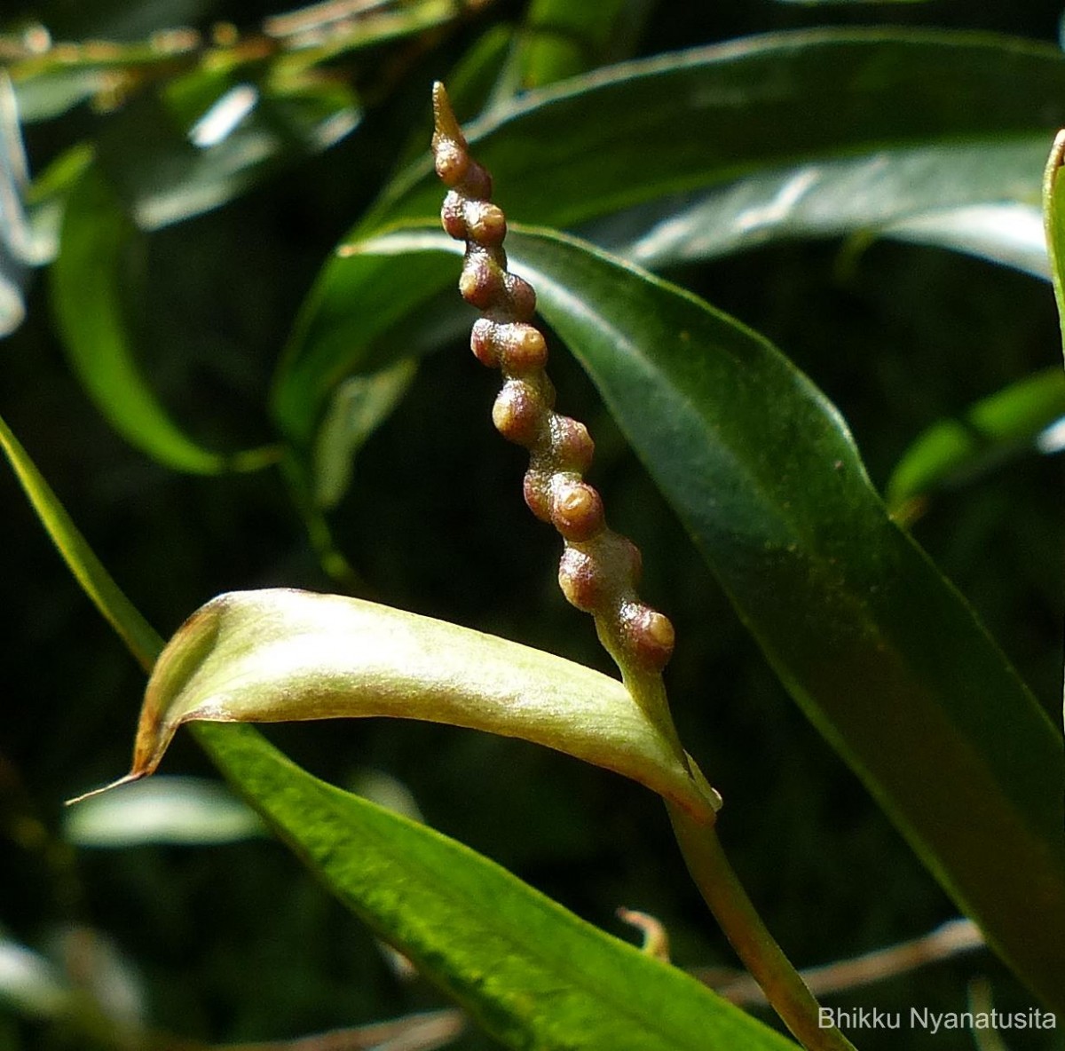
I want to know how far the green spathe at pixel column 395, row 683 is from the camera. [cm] Maybe 16.4 centimeters.
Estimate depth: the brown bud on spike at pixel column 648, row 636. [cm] Maybe 16.2 centimeters.
